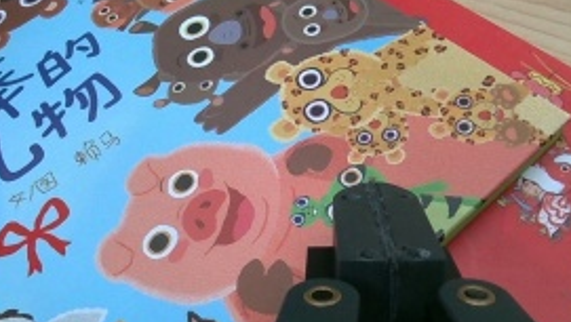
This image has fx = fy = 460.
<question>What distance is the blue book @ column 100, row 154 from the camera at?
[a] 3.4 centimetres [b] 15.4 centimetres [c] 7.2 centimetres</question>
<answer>[b]</answer>
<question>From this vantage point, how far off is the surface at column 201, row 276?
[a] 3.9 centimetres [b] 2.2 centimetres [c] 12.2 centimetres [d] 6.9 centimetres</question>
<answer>[c]</answer>
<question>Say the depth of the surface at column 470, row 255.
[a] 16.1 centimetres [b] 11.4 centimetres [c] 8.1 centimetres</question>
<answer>[b]</answer>
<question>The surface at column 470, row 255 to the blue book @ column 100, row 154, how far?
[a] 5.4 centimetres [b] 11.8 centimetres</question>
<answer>[b]</answer>
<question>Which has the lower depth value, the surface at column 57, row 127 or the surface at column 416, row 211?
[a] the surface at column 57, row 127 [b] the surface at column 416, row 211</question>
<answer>[b]</answer>
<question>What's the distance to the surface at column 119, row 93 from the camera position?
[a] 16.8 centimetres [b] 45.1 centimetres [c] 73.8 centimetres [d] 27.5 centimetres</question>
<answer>[a]</answer>
